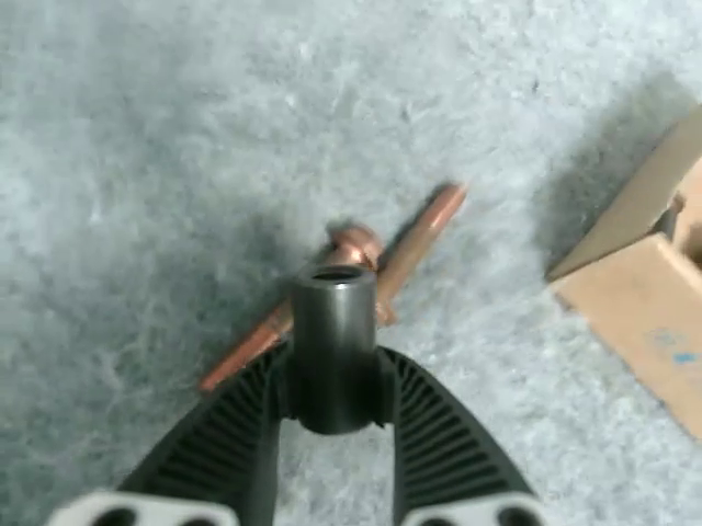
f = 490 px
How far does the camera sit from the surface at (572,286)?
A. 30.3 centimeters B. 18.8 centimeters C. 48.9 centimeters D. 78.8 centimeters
B
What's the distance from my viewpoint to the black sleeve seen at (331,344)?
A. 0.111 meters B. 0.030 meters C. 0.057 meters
A
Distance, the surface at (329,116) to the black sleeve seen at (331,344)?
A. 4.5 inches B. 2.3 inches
A
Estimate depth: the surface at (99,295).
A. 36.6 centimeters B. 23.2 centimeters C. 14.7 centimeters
C
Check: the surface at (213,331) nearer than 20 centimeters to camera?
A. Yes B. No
A
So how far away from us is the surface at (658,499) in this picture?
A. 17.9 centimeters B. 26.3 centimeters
A
